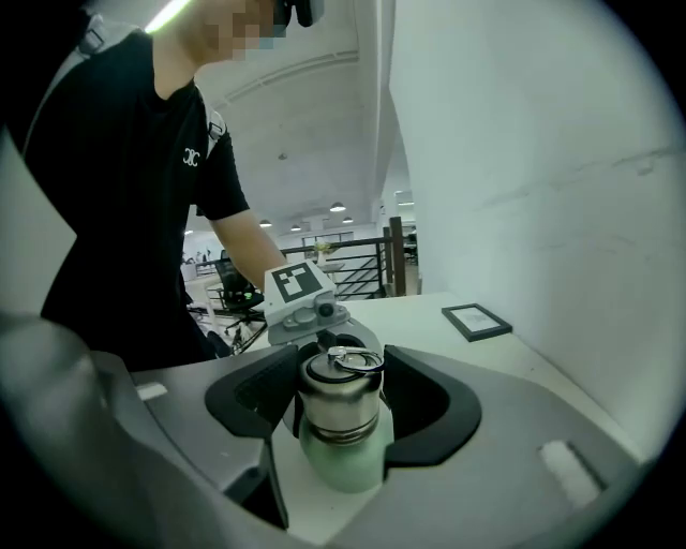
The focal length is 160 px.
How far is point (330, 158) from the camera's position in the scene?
3.27m

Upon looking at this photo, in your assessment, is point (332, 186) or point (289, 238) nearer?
point (332, 186)

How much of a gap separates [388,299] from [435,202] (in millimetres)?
444

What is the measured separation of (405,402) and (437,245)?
69.9 centimetres

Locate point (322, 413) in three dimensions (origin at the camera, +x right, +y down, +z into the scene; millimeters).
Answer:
(-13, 86, 77)

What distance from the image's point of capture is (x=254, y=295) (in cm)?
209.6

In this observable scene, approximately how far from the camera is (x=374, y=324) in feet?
1.38

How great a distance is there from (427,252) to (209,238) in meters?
5.26

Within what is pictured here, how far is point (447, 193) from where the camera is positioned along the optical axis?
0.48 metres

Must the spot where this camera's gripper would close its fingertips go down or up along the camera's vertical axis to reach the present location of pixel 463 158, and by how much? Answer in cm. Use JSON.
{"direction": "up", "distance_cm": 36.0}

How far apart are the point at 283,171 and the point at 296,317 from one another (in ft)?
13.90

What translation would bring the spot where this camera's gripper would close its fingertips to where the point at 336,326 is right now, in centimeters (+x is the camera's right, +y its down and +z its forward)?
(-0.3, 1.4, 7.8)

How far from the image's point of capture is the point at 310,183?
3.90m

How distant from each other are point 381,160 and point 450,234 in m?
2.06

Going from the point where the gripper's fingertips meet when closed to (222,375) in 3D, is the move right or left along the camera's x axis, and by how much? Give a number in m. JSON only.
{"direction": "left", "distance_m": 0.043}

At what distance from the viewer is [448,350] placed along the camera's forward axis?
0.858 feet

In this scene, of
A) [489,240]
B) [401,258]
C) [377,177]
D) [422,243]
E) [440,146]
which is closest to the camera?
[489,240]

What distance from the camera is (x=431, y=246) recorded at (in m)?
0.71

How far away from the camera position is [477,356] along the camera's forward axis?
221 millimetres

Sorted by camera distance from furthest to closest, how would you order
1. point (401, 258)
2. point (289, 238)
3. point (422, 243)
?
point (289, 238) → point (401, 258) → point (422, 243)

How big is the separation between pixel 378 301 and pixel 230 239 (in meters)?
0.49

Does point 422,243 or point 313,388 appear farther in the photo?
point 422,243

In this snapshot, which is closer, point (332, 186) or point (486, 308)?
point (486, 308)

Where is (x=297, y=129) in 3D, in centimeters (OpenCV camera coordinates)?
(-87.6, -263.2, 241.3)

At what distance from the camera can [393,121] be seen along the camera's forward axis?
117.3 centimetres

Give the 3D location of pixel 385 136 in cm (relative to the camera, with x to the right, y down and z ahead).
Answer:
(44.3, -143.1, 143.0)

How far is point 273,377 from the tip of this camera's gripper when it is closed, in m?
0.05
